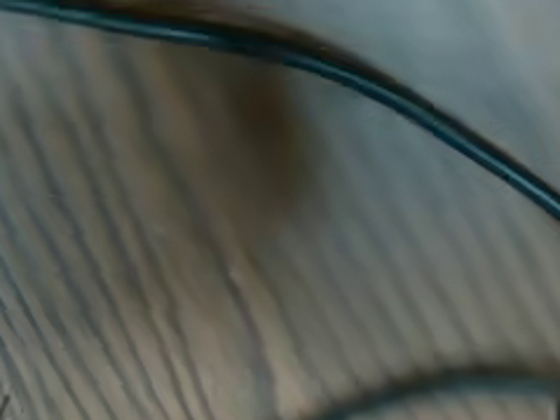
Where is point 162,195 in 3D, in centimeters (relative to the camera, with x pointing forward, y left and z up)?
(15.6, 2.4, 0.3)

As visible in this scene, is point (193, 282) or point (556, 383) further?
point (556, 383)

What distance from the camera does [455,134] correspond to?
0.16 metres

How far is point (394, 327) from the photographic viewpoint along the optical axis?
0.571ft

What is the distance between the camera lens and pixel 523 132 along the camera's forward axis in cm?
16.2

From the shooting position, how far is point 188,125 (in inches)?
5.95

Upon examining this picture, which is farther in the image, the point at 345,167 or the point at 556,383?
the point at 556,383

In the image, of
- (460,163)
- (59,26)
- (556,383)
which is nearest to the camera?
(59,26)

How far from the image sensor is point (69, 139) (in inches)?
5.85

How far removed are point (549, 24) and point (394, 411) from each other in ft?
0.31

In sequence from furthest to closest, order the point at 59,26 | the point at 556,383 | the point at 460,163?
the point at 556,383 > the point at 460,163 > the point at 59,26

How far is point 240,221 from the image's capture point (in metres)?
0.16

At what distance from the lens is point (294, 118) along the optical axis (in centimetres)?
15.4

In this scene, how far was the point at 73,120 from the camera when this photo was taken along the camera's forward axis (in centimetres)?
14.8

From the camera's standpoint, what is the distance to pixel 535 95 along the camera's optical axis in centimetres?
16.0

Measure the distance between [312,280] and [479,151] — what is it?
0.149ft

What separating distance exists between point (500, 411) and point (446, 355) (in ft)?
0.07

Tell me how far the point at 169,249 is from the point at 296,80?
1.72 inches

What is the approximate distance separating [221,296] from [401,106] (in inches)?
2.19

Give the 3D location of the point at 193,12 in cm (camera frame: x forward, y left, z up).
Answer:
(14.4, 1.7, 3.8)

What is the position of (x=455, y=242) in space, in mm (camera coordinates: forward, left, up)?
(169, -39, -7)

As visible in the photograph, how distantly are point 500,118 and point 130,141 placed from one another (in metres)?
0.08

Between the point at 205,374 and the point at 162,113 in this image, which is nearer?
the point at 162,113
